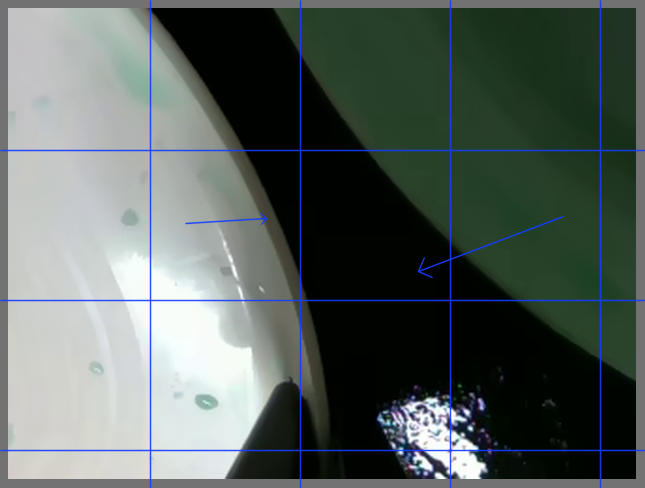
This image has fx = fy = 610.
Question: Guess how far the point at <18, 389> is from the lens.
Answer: I'd say 0.114 m.

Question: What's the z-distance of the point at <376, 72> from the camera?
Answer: I'd say 0.073 m.

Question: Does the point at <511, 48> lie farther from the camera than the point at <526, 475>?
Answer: No.

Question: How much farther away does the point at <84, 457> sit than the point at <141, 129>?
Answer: About 0.026 m.

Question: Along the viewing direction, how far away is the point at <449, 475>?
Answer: 0.103 m.

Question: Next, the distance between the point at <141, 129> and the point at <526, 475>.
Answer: About 0.081 m.

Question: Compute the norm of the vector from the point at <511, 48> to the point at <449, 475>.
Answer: Around 0.069 m.

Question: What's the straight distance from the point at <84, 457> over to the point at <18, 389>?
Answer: Just about 0.018 m.

